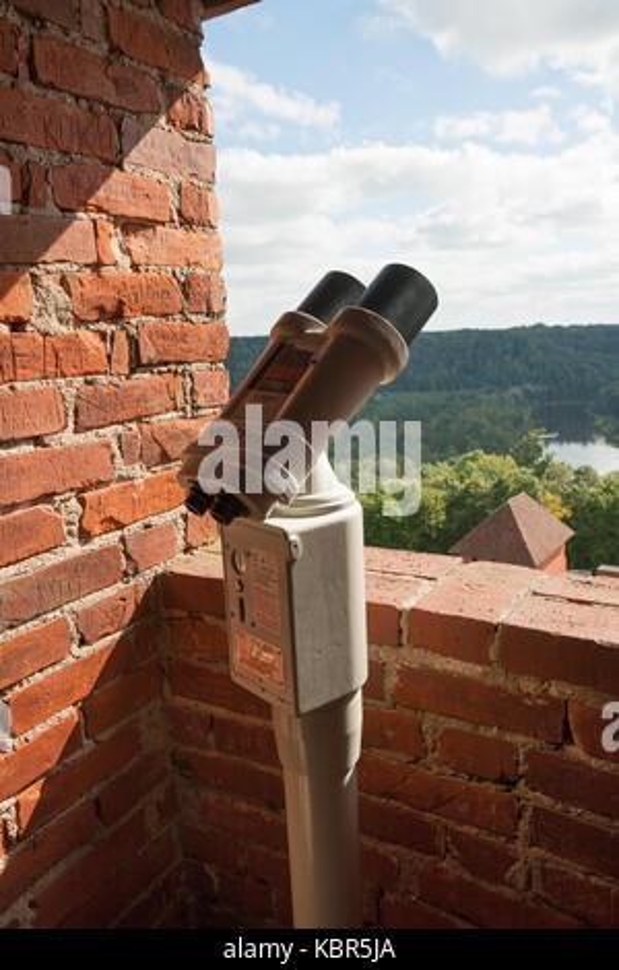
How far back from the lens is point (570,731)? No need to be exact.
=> The distance from the camera to point (570,731) is 1.48 m.
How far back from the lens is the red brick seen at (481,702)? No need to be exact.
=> The distance from the camera to the red brick seen at (481,702) is 1.55 m.
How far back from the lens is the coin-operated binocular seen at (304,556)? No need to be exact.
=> The distance from the camera to the coin-operated binocular seen at (304,556) is 1.23 m.
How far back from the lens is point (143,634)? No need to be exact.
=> The distance from the camera to point (143,634) is 1.86 m.
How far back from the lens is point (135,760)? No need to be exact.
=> The distance from the camera to point (135,760) is 1.87 m.
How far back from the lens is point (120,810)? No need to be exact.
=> The distance from the camera to point (120,810) is 1.83 m.
